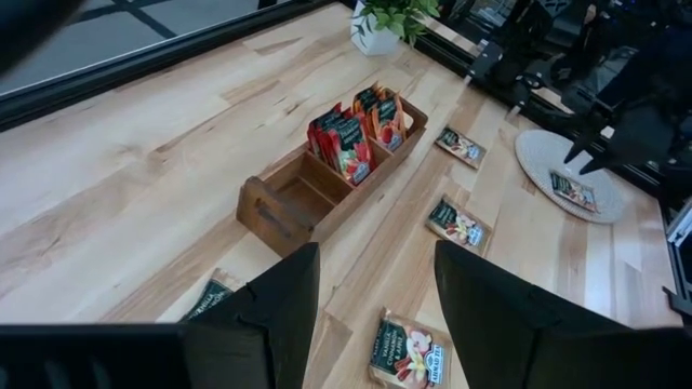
**Question:** Checking: how far is the spot at (497, 270) from the spot at (296, 165) in centimetres? Tell me briefly.
**Answer:** About 29.1 cm apart.

**Question:** How much distance separates the camera from the spot at (136, 56) in centimetres? Tell me briefly.
**Answer:** I'd estimate 40.0 cm.

**Question:** Of the spot at (102, 74) and the spot at (298, 50), which sits deeper in the scene? Tell me briefly.
**Answer:** The spot at (298, 50).

**Question:** At what distance from the camera does the spot at (296, 165) appear in centimetres? Tell me briefly.
**Answer:** It's roughly 35.6 cm from the lens.

**Question:** what depth is the spot at (204, 152) at
Answer in centimetres. Tell me briefly.
**Answer:** Maybe 37.0 cm.

